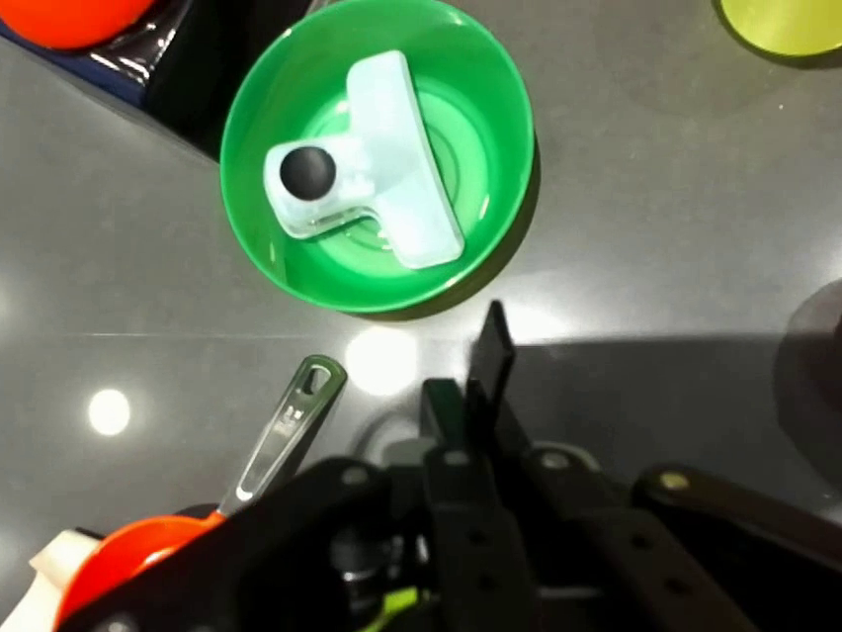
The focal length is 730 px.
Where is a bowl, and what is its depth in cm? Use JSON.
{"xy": [338, 270], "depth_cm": 31.7}
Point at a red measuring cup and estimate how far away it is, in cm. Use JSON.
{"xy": [153, 537], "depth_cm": 31.0}
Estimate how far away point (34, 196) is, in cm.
38.0
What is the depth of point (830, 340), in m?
0.267
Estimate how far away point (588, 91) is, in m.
0.297
